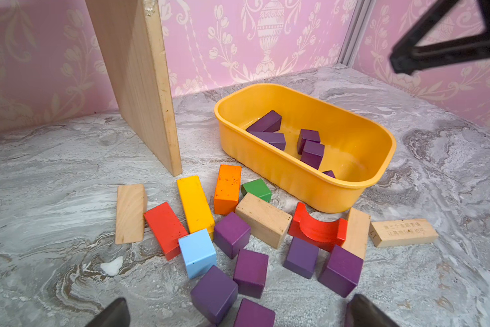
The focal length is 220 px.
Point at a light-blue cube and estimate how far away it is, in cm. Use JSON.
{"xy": [197, 246], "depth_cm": 22.0}
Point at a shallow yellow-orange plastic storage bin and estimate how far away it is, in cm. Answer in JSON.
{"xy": [359, 142], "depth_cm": 35.5}
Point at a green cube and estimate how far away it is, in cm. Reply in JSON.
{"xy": [254, 187], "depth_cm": 30.0}
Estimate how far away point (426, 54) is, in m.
0.159
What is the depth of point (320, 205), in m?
0.280
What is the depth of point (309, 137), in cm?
35.7
